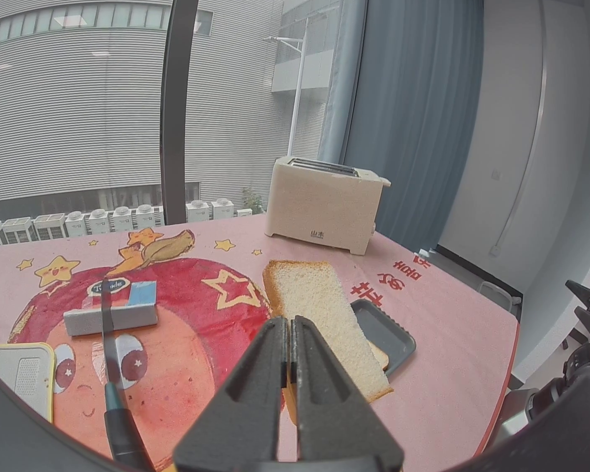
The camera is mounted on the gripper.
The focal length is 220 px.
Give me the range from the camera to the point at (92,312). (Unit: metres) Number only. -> 0.192
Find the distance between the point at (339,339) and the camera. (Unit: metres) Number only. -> 0.103
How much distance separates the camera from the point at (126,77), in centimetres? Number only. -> 43.8
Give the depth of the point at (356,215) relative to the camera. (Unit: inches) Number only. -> 17.3
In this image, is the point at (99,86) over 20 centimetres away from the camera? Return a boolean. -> true
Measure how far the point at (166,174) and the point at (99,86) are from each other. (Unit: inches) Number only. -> 14.0
